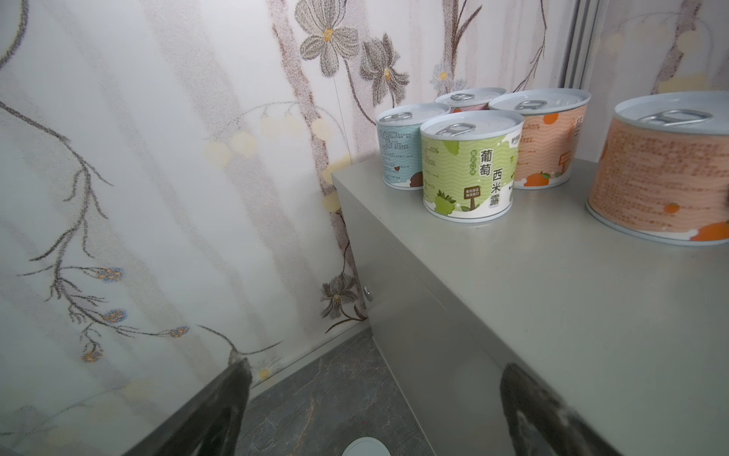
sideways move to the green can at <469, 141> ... 0.07 metres to the right
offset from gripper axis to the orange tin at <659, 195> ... 0.17 metres to the right and 0.04 metres up
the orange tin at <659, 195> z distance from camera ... 0.15 metres
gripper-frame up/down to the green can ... 0.06 metres up
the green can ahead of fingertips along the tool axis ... 0.11 metres
